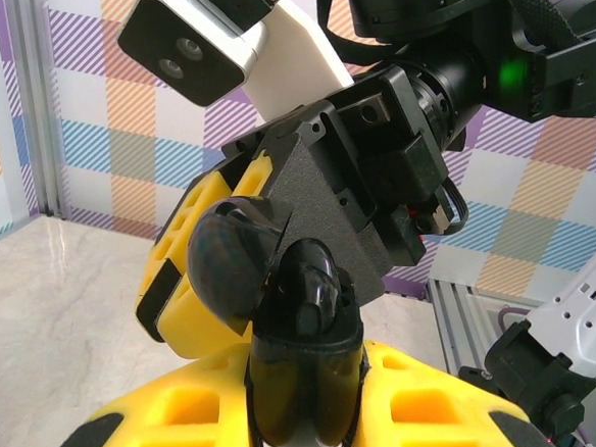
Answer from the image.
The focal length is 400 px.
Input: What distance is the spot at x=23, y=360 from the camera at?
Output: roughly 454 millimetres
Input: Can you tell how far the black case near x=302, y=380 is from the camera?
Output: roughly 63 millimetres
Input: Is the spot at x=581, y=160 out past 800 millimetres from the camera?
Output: no
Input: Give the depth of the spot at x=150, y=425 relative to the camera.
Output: roughly 59 millimetres
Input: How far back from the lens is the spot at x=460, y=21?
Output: roughly 197 millimetres
